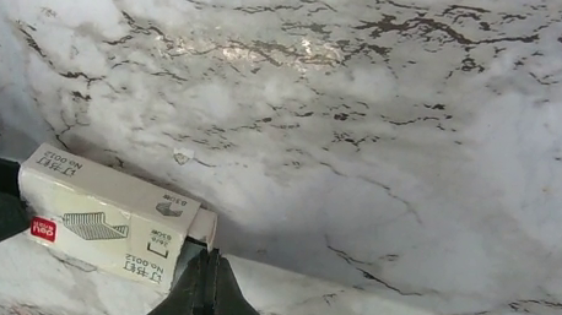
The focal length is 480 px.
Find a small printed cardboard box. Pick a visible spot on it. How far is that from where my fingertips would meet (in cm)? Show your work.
Where the fingertips would meet: at (210, 267), depth ≈ 14.9 cm
Small printed cardboard box: at (117, 222), depth ≈ 14.6 cm
Ahead = object depth − fingertip depth = 14.6 − 14.9 = -0.3 cm
Right of the fingertips ≈ -2.8 cm
Down from the fingertips ≈ -1.4 cm
Straight-line distance = √(ahead² + right² + down²) = √((-0.3)² + (-2.8)² + (-1.4)²) = 3.1 cm
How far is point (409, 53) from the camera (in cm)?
10.2
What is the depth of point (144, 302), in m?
0.20
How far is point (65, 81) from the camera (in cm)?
14.8
